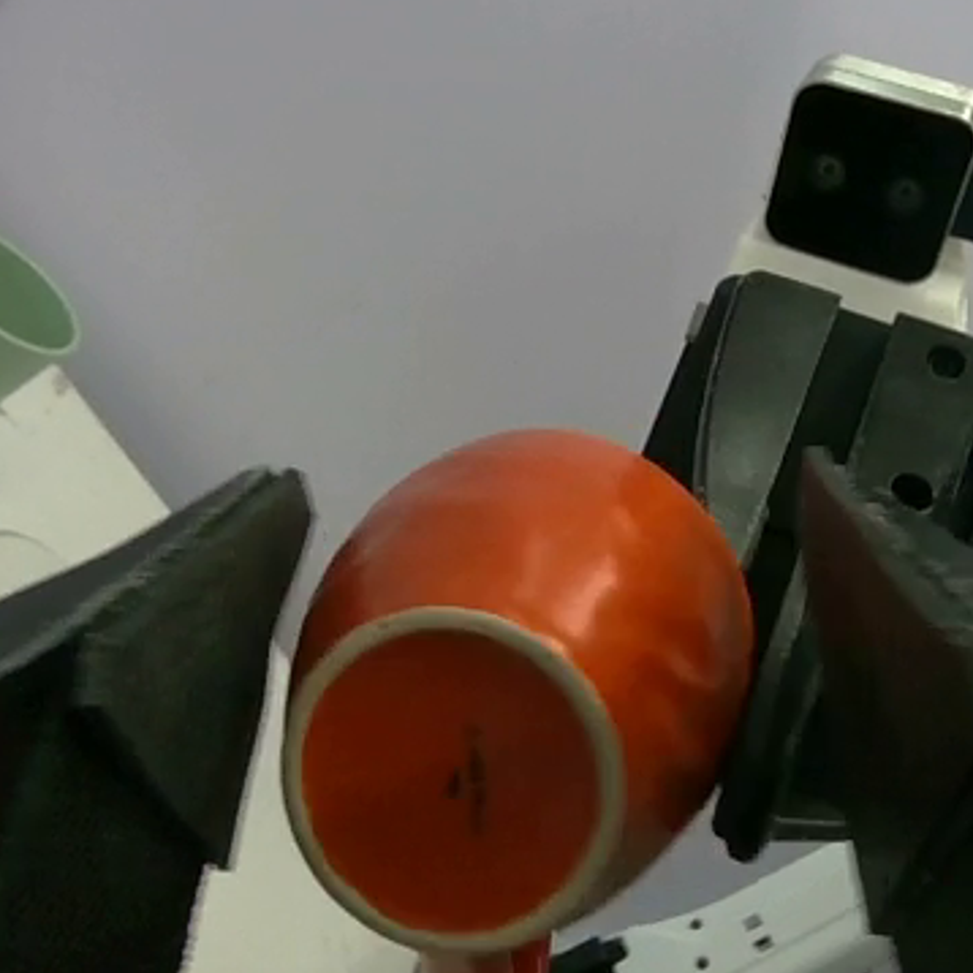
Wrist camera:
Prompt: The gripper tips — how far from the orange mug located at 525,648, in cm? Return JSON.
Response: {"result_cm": 3.7}

